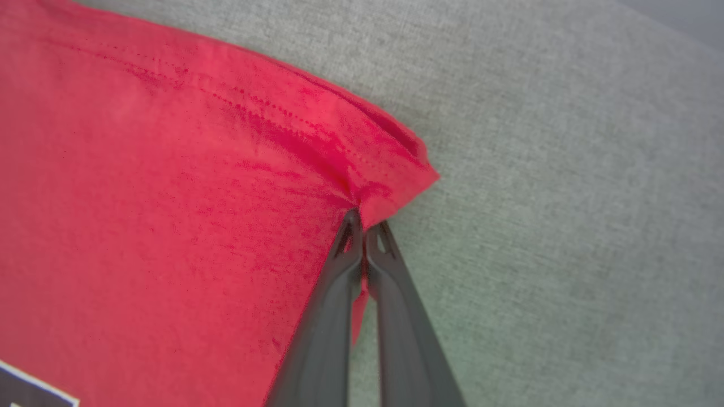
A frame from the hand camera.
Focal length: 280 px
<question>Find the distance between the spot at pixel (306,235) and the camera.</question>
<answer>Approximately 10.1 centimetres.</answer>
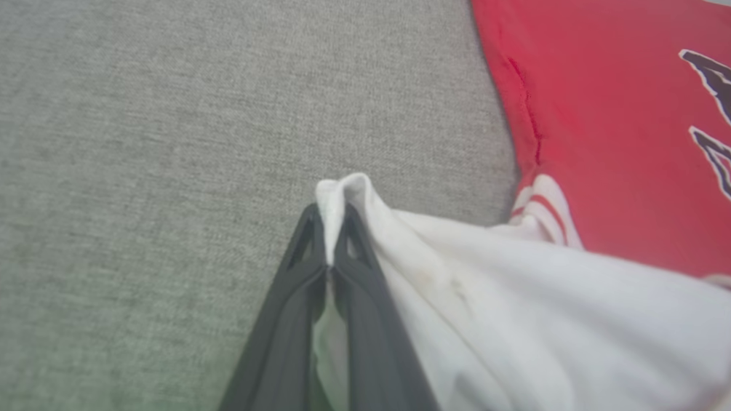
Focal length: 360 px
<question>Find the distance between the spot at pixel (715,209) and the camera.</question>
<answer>Approximately 13.8 centimetres.</answer>
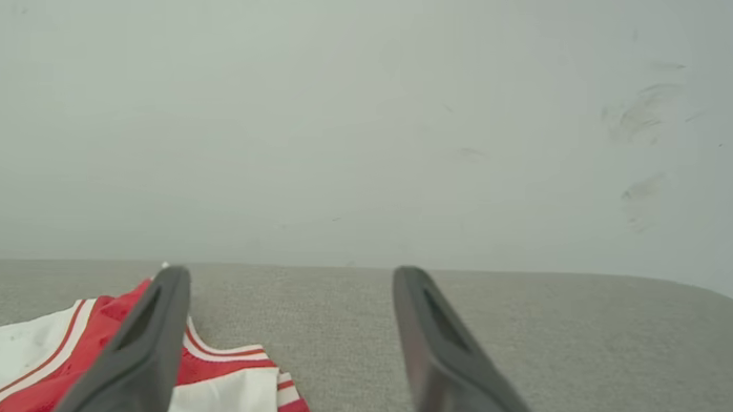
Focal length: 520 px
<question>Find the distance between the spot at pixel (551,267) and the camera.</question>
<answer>Approximately 70.5 centimetres.</answer>
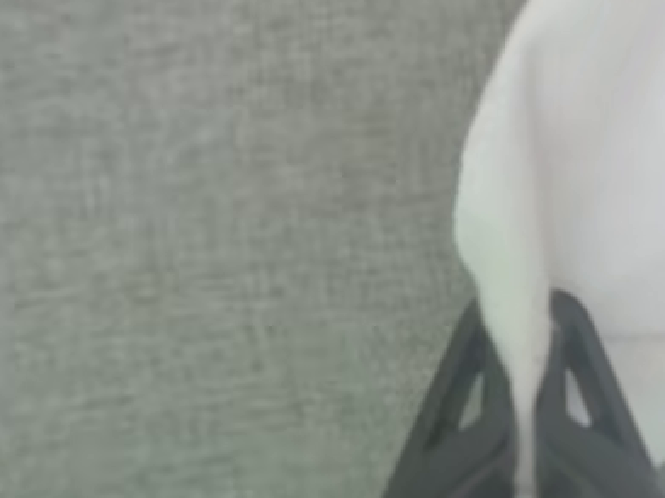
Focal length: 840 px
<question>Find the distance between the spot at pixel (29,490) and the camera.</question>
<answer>Approximately 13.5 centimetres.</answer>
